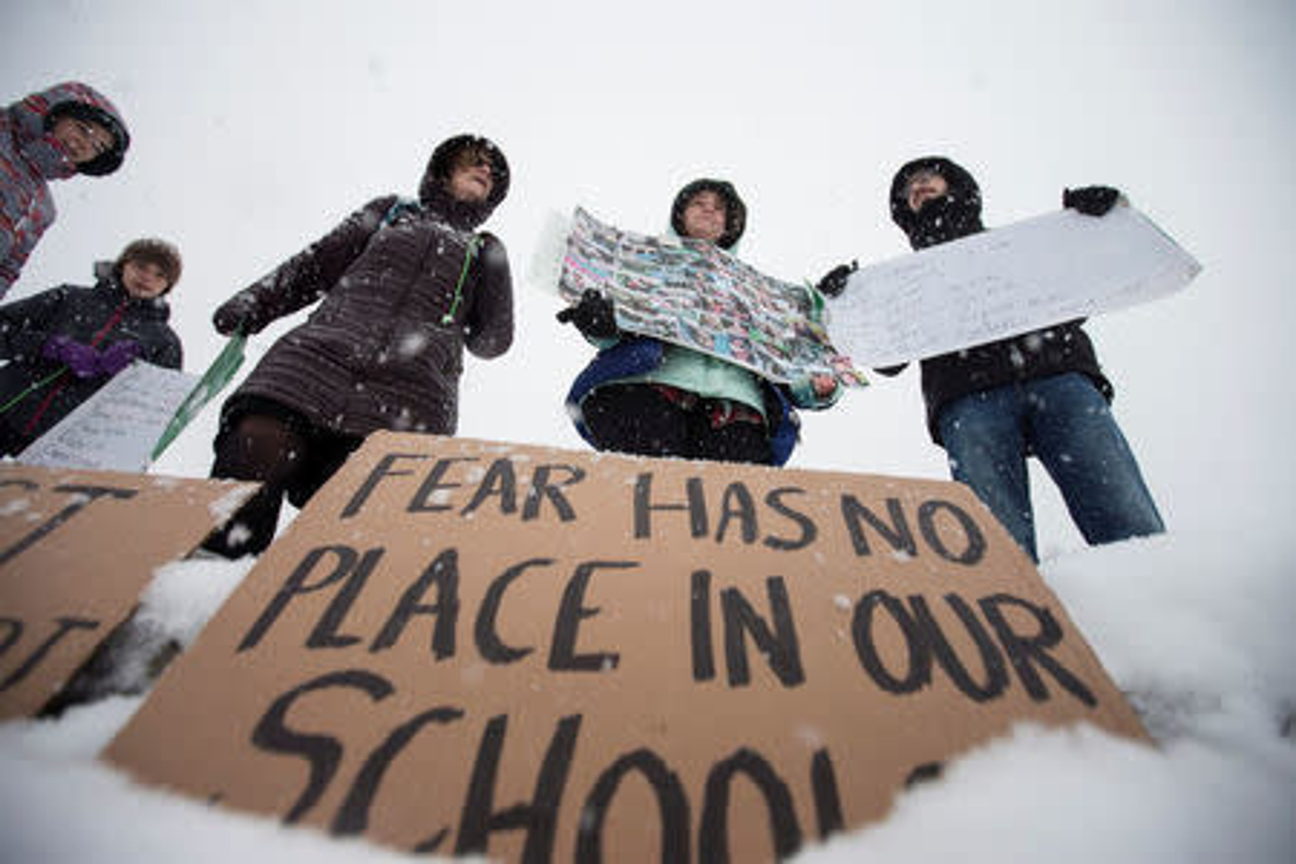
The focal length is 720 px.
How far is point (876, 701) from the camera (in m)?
0.934
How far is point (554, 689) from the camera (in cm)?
93.0
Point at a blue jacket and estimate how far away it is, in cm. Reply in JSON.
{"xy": [652, 358], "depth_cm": 197.8}
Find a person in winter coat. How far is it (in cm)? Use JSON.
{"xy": [367, 335], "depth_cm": 185.0}
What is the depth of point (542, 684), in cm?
93.4
